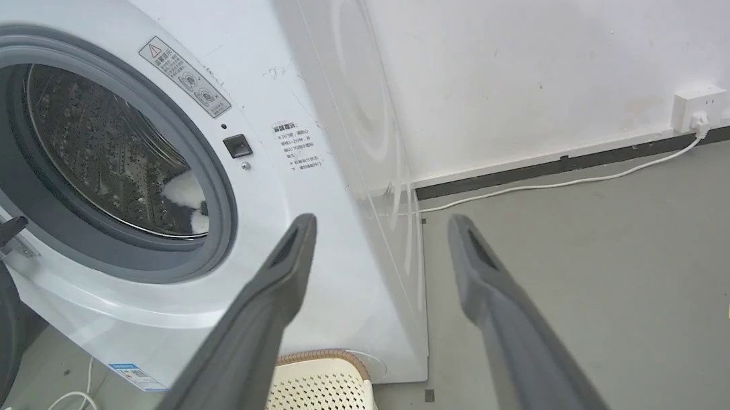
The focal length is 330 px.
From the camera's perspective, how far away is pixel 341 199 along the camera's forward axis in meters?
0.33

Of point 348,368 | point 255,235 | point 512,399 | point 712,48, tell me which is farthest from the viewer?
point 712,48

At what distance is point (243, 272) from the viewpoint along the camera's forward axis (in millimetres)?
441

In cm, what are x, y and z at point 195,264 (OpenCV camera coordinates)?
(-22.6, 7.9, 44.0)

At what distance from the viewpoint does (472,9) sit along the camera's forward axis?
666mm

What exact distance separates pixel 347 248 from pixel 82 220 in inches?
17.14

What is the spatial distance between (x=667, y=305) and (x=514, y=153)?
1.491 feet

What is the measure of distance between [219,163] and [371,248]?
0.607ft

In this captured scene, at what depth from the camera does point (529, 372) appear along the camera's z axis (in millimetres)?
61

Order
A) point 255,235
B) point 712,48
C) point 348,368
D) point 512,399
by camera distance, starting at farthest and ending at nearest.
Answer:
point 712,48 → point 348,368 → point 255,235 → point 512,399

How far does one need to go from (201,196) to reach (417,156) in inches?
20.70

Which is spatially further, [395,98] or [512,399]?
[395,98]

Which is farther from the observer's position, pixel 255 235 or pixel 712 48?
pixel 712 48

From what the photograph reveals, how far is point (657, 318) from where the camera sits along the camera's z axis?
1.693 ft

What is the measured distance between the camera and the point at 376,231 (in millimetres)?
384

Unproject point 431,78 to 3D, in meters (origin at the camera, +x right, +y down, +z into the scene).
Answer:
(0.154, -0.297, 0.753)

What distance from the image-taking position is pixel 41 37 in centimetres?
28.6

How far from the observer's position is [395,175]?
0.60 metres

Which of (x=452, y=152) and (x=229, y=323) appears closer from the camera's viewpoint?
(x=229, y=323)

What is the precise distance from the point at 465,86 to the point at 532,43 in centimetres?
16.2

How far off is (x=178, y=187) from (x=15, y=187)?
0.23 meters

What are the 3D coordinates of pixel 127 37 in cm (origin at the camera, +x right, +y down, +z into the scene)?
(-20.2, -14.3, 27.6)

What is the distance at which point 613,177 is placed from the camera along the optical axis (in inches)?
30.93
